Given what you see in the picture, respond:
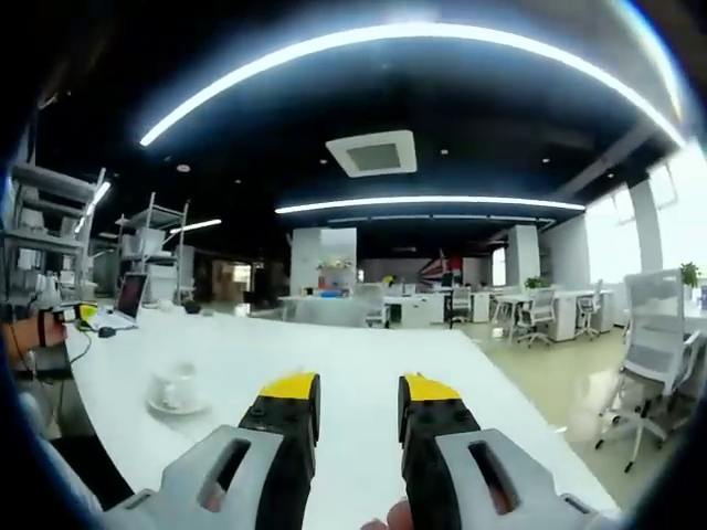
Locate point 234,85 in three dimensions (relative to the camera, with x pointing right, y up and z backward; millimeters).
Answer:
(-1133, 1665, -1415)

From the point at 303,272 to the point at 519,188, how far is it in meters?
4.79

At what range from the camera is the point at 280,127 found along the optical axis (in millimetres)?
2132

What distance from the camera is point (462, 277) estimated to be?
5.01 metres

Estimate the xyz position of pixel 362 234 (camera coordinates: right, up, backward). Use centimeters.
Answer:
(10.6, 75.9, -545.7)

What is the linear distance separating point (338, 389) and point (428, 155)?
2.91m

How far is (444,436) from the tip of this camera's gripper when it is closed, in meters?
0.07

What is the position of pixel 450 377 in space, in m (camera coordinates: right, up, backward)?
(0.224, -0.270, -0.493)

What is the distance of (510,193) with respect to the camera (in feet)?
11.05

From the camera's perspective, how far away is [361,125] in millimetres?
2156

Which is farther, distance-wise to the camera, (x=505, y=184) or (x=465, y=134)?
(x=505, y=184)

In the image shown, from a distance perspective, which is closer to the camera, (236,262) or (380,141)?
(380,141)

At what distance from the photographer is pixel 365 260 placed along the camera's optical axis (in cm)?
524.5

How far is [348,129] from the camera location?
7.344 ft

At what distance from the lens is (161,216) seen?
7.234 feet

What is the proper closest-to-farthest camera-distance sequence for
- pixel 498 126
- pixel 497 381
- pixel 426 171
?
pixel 497 381, pixel 498 126, pixel 426 171

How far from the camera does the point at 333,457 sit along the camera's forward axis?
22.4 centimetres

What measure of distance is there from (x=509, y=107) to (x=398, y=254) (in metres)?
3.99

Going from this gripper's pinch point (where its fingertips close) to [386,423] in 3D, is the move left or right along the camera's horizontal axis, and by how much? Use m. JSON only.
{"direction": "right", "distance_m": 0.034}

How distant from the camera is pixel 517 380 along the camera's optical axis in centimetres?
181.7

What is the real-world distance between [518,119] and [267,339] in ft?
9.43

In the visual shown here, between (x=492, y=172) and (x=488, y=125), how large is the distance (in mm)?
1113

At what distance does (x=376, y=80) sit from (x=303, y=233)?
4.24 metres

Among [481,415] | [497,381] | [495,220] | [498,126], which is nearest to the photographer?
[481,415]

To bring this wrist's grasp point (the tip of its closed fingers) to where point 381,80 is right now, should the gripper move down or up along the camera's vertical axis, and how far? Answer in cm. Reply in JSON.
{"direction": "up", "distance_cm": 166.9}

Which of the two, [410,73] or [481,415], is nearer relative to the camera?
[481,415]

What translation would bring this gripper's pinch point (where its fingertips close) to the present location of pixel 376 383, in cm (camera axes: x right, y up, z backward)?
(2.9, -21.3, -35.8)
